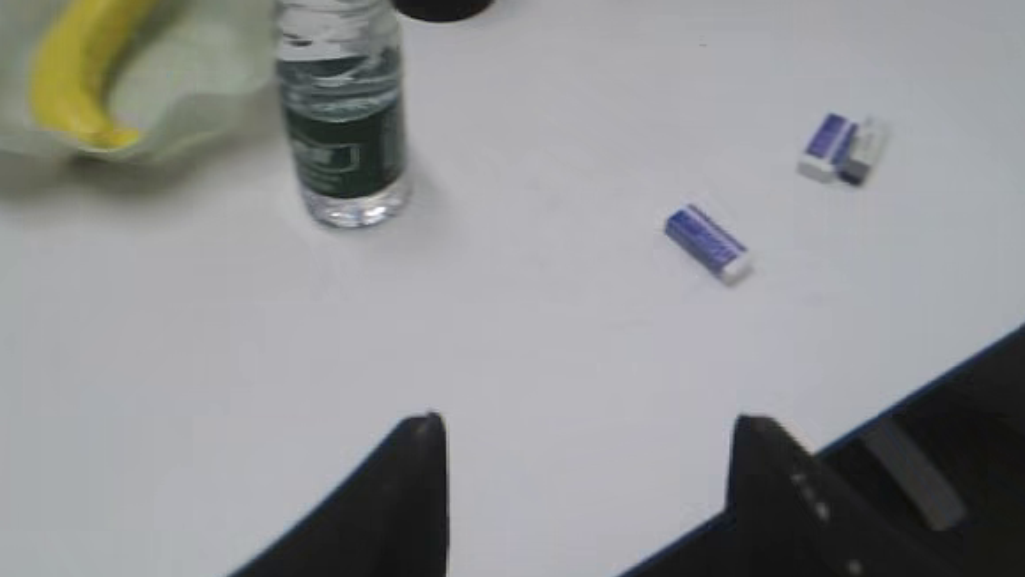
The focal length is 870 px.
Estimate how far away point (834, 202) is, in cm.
50.5
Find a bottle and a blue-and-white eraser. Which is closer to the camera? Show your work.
Bottle: pixel (337, 23), depth ≈ 37.7 cm
Blue-and-white eraser: pixel (691, 227), depth ≈ 46.9 cm
Depths: 37.7 < 46.9
Closer: bottle
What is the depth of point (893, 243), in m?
0.488
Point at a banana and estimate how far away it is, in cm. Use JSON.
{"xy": [80, 46], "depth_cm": 48.8}
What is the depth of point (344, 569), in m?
0.080
